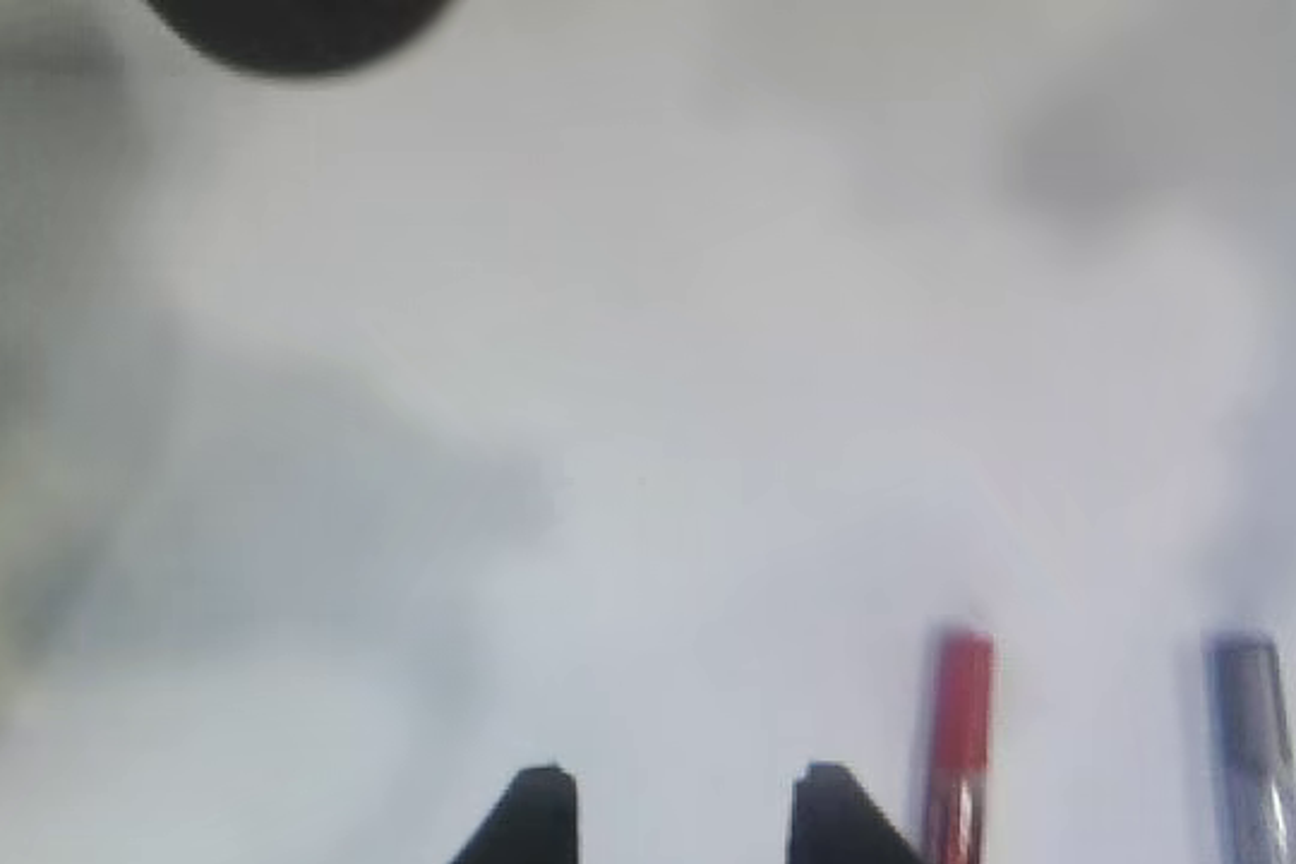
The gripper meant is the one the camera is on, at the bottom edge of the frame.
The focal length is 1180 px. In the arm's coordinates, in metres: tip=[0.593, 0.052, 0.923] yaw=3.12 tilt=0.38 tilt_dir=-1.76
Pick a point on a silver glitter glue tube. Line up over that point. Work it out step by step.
Silver glitter glue tube: pixel (1268, 862)
Where the gripper would land: (630, 673)
Gap right in the picture ≈ 0.150 m
Gap up in the picture ≈ -0.042 m
Picture right, in the arm's axes = (cos(yaw), sin(yaw)) = (cos(3.12), sin(3.12)) = (-1.000, 0.022)
Picture up, in the arm's axes = (-sin(yaw), cos(yaw)) = (-0.022, -1.000)
Move = gap right × picture right + gap up × picture up = 0.150 × (-1.000, 0.022) + (-0.042) × (-0.022, -1.000) = (-0.149, 0.045) m
Goal = tip + move = (0.593, 0.052) + (-0.149, 0.045) = (0.444, 0.097) m
Distance to move = √((-0.149)² + 0.045²) = 0.156 m
Lined up to begin with (within 0.02 m)? 0.156 ≥ 0.02, so no
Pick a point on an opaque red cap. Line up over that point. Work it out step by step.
Opaque red cap: pixel (963, 678)
Where the gripper would land: (630, 673)
Gap right in the picture ≈ 0.077 m
Gap up in the picture ≈ 0.001 m
Picture right, in the arm's axes = (cos(yaw), sin(yaw)) = (cos(3.12), sin(3.12)) = (-1.000, 0.022)
Picture up, in the arm's axes = (-sin(yaw), cos(yaw)) = (-0.022, -1.000)
Move = gap right × picture right + gap up × picture up = 0.077 × (-1.000, 0.022) + 0.001 × (-0.022, -1.000) = (-0.077, 0.001) m
Goal = tip + move = (0.593, 0.052) + (-0.077, 0.001) = (0.516, 0.053) m
Distance to move = √((-0.077)² + 0.001²) = 0.077 m
Lined up to begin with (within 0.02 m)? 0.077 ≥ 0.02, so no
